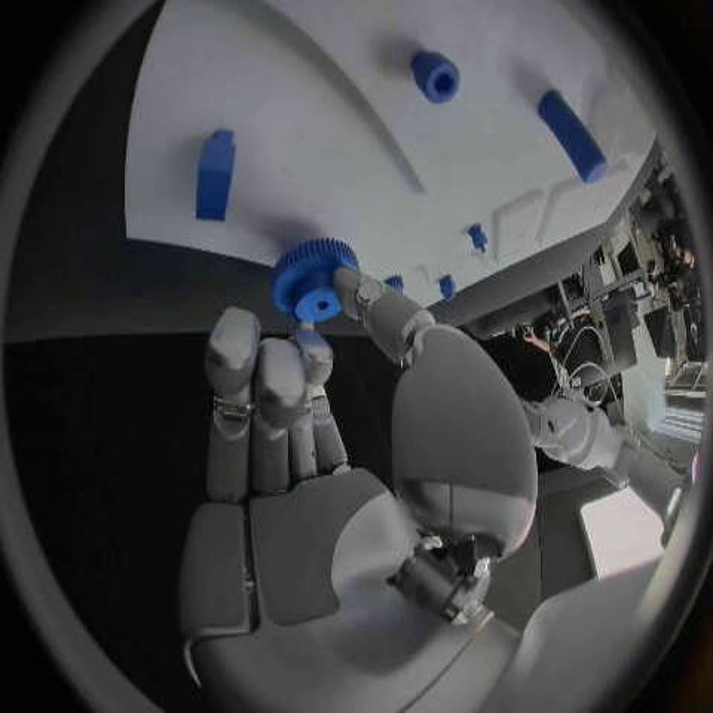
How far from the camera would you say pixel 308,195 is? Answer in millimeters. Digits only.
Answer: 97
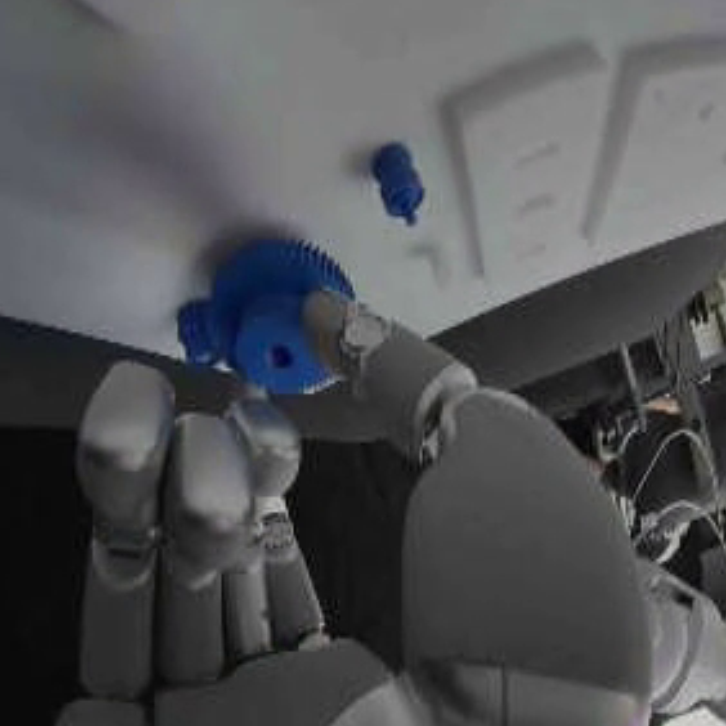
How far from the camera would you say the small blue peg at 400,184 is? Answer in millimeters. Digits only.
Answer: 104
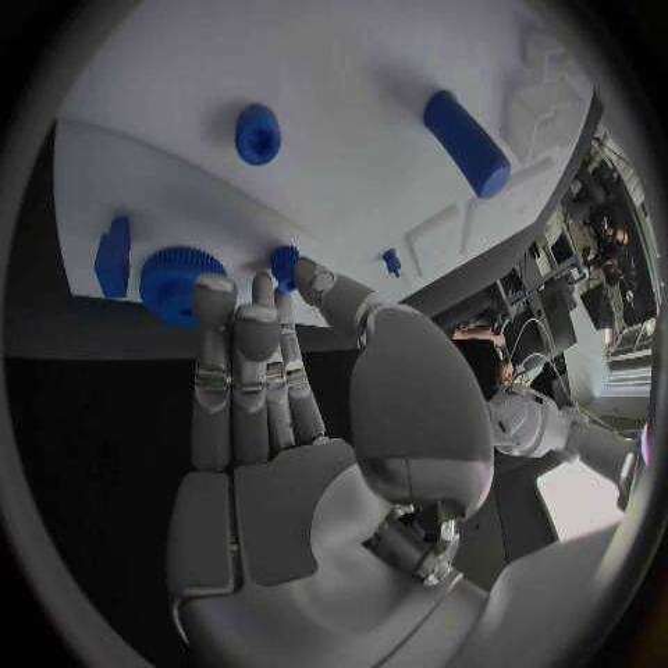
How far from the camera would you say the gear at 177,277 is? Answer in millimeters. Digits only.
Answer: 86
